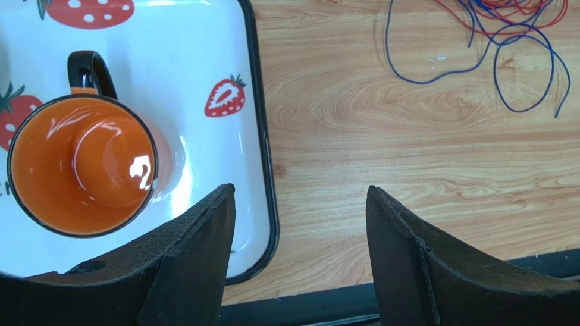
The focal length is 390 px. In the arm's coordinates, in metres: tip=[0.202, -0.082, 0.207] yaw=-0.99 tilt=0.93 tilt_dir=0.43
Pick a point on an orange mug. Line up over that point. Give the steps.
Orange mug: pixel (86, 163)
Where the gripper would land: (259, 178)
Offset right in the picture ≈ -0.140 m
Offset up in the picture ≈ 0.011 m
Picture right, in the arm's axes = (cos(yaw), sin(yaw)) = (cos(-0.99), sin(-0.99)) = (0.549, -0.836)
Picture up, in the arm's axes = (-sin(yaw), cos(yaw)) = (0.836, 0.549)
Move = offset right × picture right + offset up × picture up = -0.140 × (0.549, -0.836) + 0.011 × (0.836, 0.549) = (-0.068, 0.123) m
Goal = tip + move = (0.202, -0.082) + (-0.068, 0.123) = (0.134, 0.041) m
Distance to move = √((-0.068)² + 0.123²) = 0.141 m
Lined up before the move (within 0.02 m)? 0.141 ≥ 0.02, so no
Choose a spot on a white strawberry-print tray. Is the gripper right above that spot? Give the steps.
White strawberry-print tray: pixel (184, 10)
Where the gripper would land: (259, 178)
Offset right in the picture ≈ -0.066 m
Offset up in the picture ≈ 0.144 m
Picture right, in the arm's axes = (cos(yaw), sin(yaw)) = (cos(-0.99), sin(-0.99)) = (0.549, -0.836)
Picture up, in the arm's axes = (-sin(yaw), cos(yaw)) = (0.836, 0.549)
Move = offset right × picture right + offset up × picture up = -0.066 × (0.549, -0.836) + 0.144 × (0.836, 0.549) = (0.084, 0.134) m
Goal = tip + move = (0.202, -0.082) + (0.084, 0.134) = (0.286, 0.052) m
Distance to move = √(0.084² + 0.134²) = 0.158 m
Lined up (within 0.02 m)? 0.158 ≥ 0.02, so no
